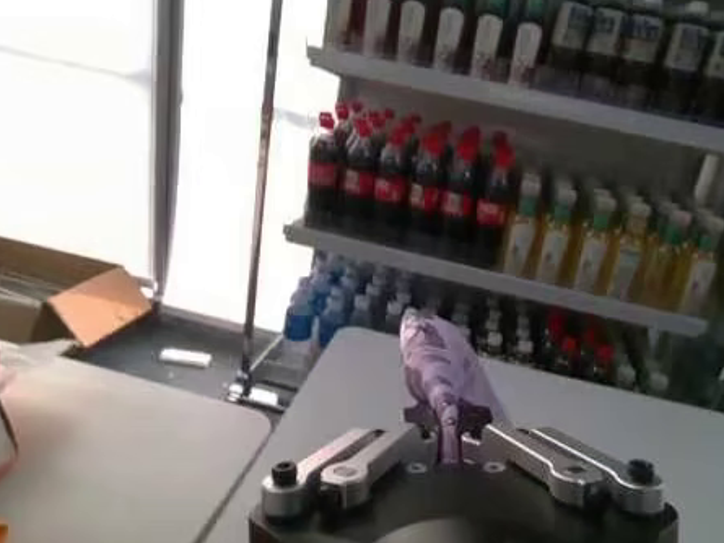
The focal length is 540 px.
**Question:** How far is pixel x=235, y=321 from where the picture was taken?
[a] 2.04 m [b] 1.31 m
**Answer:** a

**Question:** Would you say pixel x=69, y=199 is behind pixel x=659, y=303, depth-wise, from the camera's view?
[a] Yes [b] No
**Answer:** a

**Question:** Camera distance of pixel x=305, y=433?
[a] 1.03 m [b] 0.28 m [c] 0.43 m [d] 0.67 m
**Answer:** c

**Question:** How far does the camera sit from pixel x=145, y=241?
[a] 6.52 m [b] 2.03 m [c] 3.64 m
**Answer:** b

